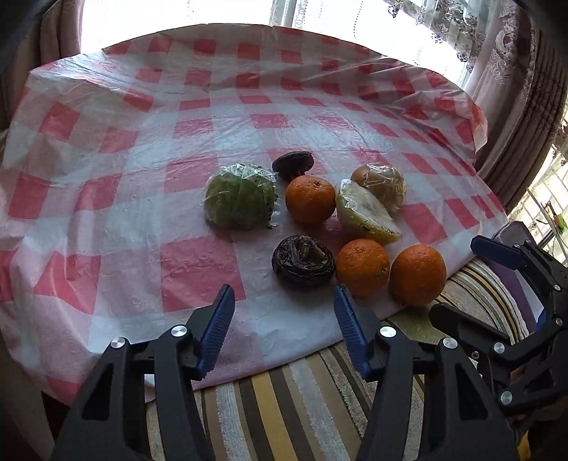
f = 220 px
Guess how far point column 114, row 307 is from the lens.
11.2 centimeters

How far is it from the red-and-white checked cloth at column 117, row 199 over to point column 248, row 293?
16.3 centimeters

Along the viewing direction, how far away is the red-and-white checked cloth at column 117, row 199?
16.8 centimeters

